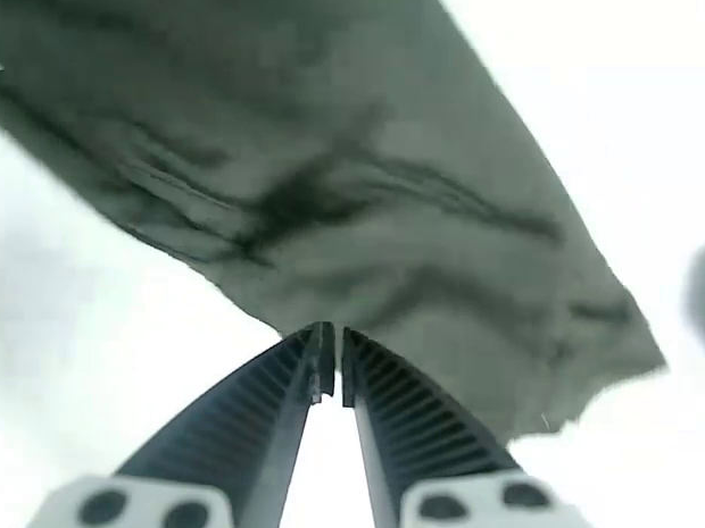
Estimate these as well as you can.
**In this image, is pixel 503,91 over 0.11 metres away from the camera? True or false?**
true

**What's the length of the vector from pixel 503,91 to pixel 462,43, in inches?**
I'd say 1.0 inches.

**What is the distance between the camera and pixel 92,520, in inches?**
Somewhere near 2.7 inches.

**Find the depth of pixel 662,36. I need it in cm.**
It's about 20.9 centimetres away.

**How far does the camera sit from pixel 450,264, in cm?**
It's roughly 21.6 centimetres from the lens.

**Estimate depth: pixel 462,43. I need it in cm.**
Maybe 20.4 centimetres.

